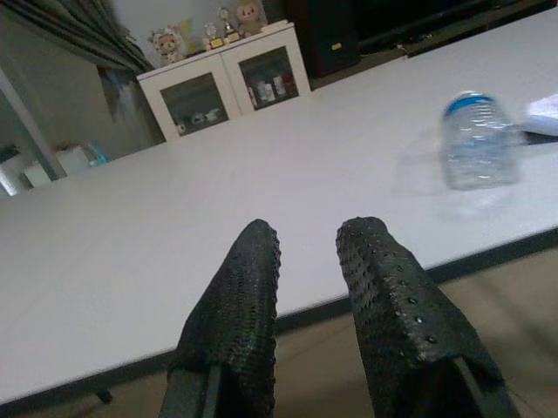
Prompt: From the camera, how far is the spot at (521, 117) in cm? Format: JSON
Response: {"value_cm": 37.4}

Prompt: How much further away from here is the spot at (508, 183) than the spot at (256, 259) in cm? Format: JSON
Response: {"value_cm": 20.9}

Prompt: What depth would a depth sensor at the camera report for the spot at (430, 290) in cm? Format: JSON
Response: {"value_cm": 6.6}

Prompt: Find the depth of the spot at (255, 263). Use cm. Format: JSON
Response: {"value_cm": 7.7}

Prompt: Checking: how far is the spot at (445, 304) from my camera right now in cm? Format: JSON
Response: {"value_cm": 6.4}

